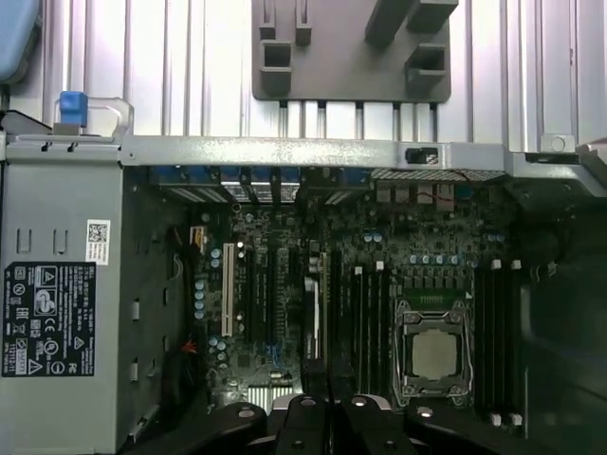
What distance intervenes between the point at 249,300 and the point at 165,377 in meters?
0.101

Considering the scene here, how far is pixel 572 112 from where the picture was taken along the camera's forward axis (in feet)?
1.329

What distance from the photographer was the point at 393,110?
39.9cm

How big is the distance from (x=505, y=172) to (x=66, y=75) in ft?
1.350

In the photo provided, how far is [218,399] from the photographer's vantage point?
35.3 centimetres

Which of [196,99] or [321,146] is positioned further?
[196,99]

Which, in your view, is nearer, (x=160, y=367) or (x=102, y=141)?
(x=102, y=141)

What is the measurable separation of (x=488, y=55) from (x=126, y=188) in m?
0.393

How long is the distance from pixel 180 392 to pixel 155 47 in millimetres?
334

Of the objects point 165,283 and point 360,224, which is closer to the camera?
point 165,283

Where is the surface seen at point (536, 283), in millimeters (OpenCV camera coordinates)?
(224, 48, 355)

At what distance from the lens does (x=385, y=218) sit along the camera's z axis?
1.211 ft

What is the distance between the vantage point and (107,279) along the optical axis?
8.34 inches

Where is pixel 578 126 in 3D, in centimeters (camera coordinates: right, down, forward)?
(30.1, -11.6, 40.4)

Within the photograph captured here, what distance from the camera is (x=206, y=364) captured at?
34.8 centimetres

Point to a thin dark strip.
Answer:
(327,323)

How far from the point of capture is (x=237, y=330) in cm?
35.7

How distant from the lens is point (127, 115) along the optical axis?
24.4cm
